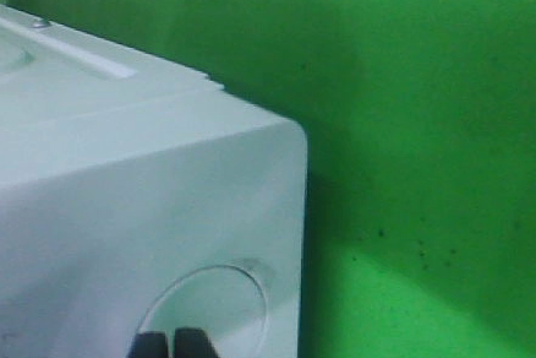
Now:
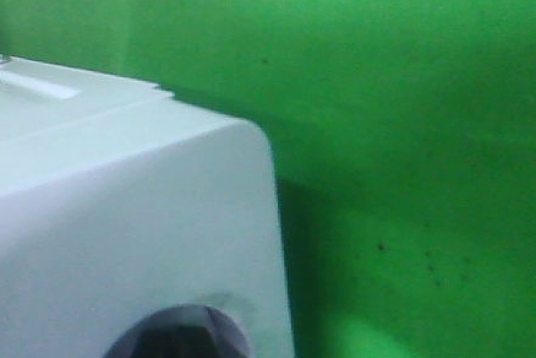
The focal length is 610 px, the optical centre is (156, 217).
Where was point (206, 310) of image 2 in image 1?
[236, 270]
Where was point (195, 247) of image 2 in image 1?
[239, 219]
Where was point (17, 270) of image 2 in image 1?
[104, 223]
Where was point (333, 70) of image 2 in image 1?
[367, 84]
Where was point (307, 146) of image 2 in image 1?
[333, 143]
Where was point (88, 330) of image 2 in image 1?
[149, 277]
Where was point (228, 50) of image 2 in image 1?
[271, 50]
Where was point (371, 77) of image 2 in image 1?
[399, 96]
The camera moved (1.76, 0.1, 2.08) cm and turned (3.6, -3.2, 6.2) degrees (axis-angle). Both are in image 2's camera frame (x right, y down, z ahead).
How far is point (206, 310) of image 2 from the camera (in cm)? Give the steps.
In image 1: (236, 270)
Lens distortion: small
With the camera's turn undone = (236, 270) rotated by (-3.6, 3.2, -6.2) degrees = (279, 298)
Disparity in x = 279 - 206 = 73 px
Pixels from centre = 279 - 156 = 123 px
Depth = (focal length * move right - pixels from centre * move ahead) / disparity = (610 * 1.76 - 123 * 2.08) / 73 = (1073.6 - 255.84) / 73 = 817.76 / 73 = 11.2 cm
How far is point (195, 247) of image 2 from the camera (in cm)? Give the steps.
In image 1: (239, 219)
Lens distortion: small
With the camera's turn undone = (239, 219) rotated by (-3.6, 3.2, -6.2) degrees = (276, 247)
Disparity in x = 276 - 195 = 81 px
Pixels from centre = 276 - 156 = 120 px
Depth = (focal length * move right - pixels from centre * move ahead) / disparity = (610 * 1.76 - 120 * 2.08) / 81 = (1073.6 - 249.6) / 81 = 824 / 81 = 10.2 cm
